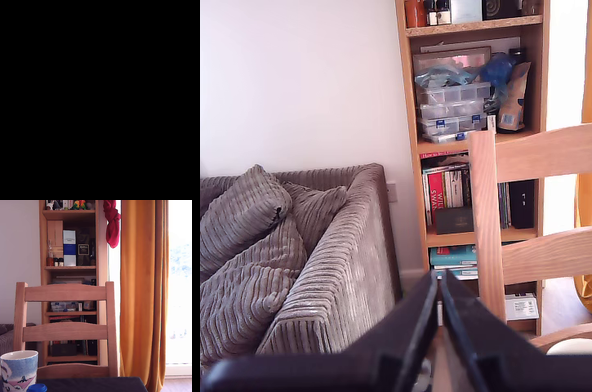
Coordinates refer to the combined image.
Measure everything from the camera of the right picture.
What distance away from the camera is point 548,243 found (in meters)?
0.460

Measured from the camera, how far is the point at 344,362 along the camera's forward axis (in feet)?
0.188

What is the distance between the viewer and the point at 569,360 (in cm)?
5.3

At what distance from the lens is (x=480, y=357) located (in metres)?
0.071

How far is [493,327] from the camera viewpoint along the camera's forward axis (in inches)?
3.43

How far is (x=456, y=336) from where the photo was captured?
9.1 cm

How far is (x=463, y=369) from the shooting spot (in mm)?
90

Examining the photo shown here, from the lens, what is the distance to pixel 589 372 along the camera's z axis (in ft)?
0.167

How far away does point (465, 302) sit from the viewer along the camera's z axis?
0.101 m
